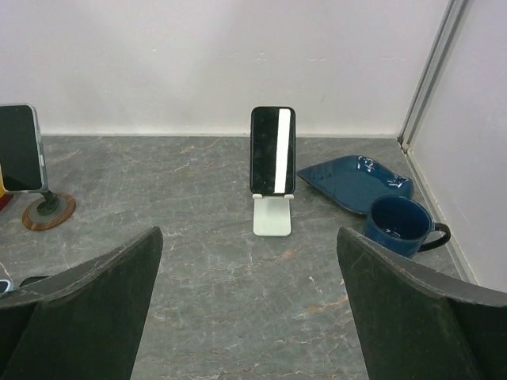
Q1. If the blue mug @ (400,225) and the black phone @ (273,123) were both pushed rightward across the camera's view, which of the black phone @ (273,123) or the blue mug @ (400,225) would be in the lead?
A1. the blue mug

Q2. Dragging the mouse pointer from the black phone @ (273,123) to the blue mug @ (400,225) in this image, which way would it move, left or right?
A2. right

